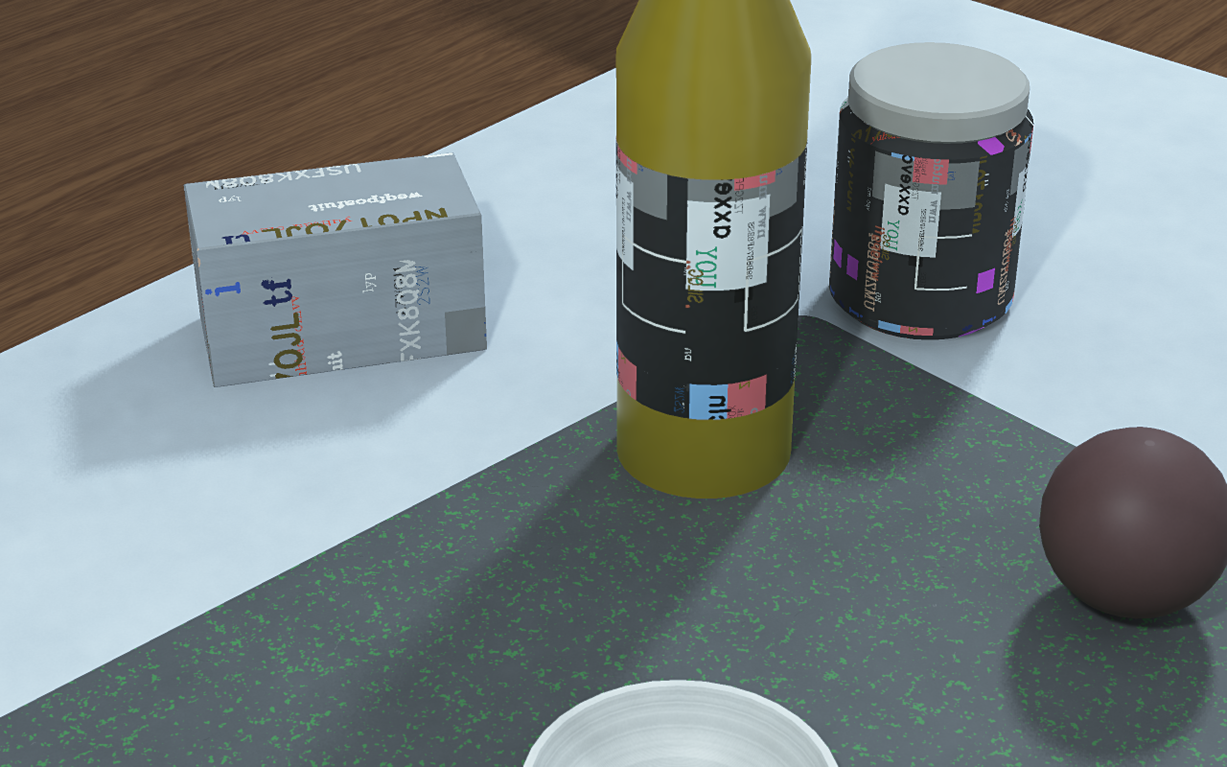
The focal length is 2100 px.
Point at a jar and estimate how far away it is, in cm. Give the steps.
Pixel: (930, 190)
Opposite edges: (920, 338), (941, 44)
Size in pixels = √((941 − 920)² + (338 − 44)²) = 295 px
Real size ≈ 13.9 cm
Distance from the camera = focal length × real size / size in pixels = 2100 × 13.9 / 295 = 98.9 cm
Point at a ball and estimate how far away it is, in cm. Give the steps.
Pixel: (1136, 522)
Opposite edges: (1133, 427), (1133, 617)
Size in pixels = 617 − 427 = 190 px
Real size ≈ 7.2 cm
Distance from the camera = focal length × real size / size in pixels = 2100 × 7.2 / 190 = 79.6 cm
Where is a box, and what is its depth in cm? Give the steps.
Pixel: (336, 267)
Opposite edges: (197, 286), (482, 250)
Size in pixels = √((482 − 197)² + (286 − 250)²) = 287 px
Real size ≈ 12.9 cm
Distance from the camera = focal length × real size / size in pixels = 2100 × 12.9 / 287 = 94.4 cm
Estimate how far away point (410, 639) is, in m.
0.808
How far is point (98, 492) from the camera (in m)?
0.891
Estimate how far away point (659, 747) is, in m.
0.740
